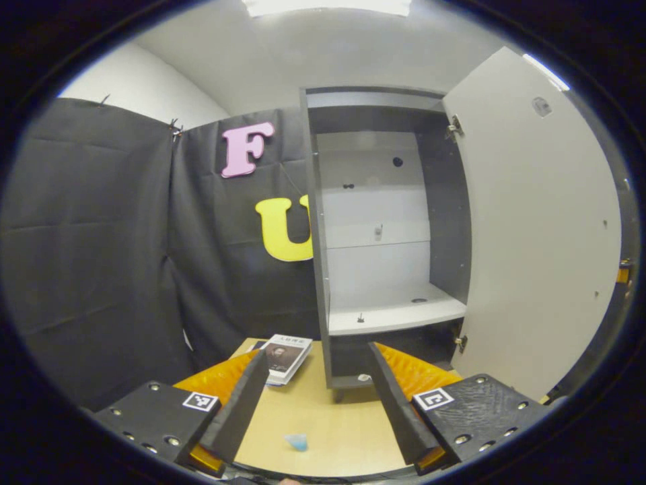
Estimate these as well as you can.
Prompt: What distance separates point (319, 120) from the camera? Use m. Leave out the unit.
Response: 0.533

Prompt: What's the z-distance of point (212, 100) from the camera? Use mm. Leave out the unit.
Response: 1762

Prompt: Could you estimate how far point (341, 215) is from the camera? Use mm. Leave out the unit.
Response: 727

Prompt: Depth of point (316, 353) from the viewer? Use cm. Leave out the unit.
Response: 81.2

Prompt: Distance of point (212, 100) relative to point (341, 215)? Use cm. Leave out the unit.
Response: 250.7

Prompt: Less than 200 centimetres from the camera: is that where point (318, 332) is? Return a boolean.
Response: true

